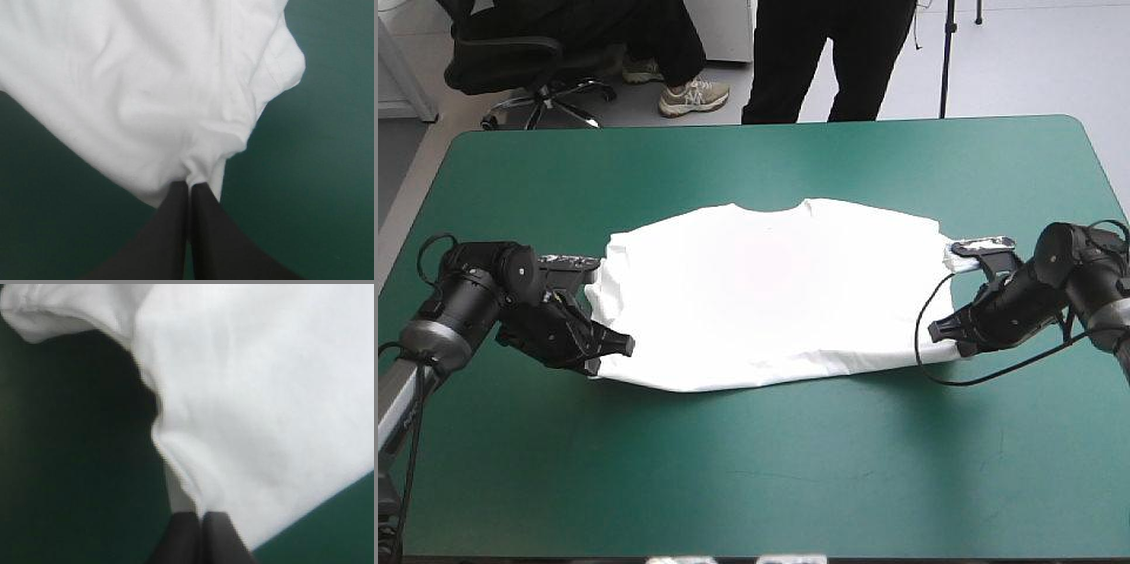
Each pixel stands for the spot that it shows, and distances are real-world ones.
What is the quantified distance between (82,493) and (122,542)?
1.22 inches

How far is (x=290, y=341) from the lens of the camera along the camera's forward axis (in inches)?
7.24

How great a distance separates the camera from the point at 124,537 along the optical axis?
0.692ft

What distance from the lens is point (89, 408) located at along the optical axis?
0.629ft

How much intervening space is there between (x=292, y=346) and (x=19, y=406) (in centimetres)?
11.4

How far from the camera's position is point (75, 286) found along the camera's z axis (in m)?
0.158

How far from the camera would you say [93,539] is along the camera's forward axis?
0.687 feet

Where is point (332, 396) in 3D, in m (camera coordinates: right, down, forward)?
(0.063, -0.012, 0.195)

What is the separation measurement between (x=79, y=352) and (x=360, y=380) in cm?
12.0

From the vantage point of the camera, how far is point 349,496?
21.8cm

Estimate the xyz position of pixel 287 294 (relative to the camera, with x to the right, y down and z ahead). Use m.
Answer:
(0.040, -0.051, 0.180)

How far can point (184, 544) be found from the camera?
3.81 inches

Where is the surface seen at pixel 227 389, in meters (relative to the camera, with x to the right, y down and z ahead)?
(0.015, -0.013, 0.175)

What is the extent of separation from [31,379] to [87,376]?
0.023m

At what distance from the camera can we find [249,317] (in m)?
0.176

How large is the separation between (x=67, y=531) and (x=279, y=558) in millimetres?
102

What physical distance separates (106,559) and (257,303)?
0.435 feet

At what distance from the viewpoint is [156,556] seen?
0.304 ft
